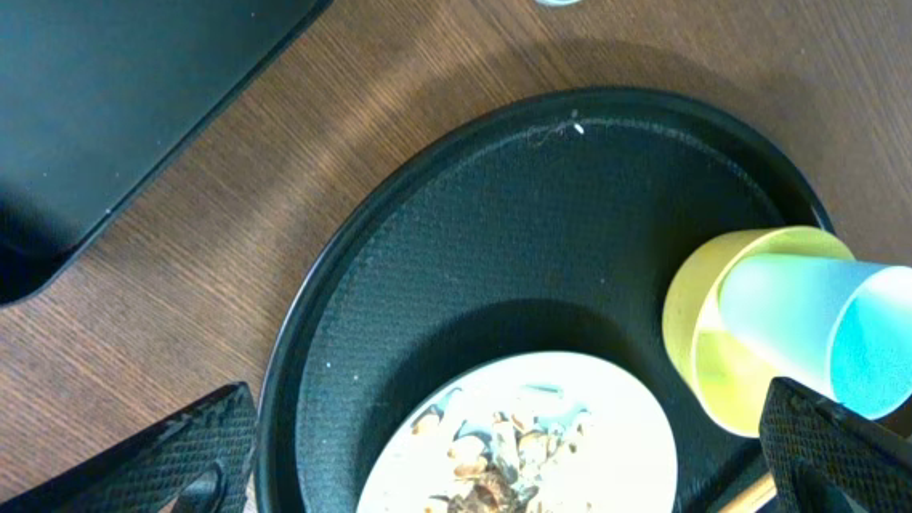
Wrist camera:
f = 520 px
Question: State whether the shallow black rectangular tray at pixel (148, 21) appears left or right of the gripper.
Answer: left

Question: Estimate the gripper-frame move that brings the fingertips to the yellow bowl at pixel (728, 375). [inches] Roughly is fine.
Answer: right by 5 inches, down by 6 inches, forward by 7 inches

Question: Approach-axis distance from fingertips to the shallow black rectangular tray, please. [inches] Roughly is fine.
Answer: 6 inches

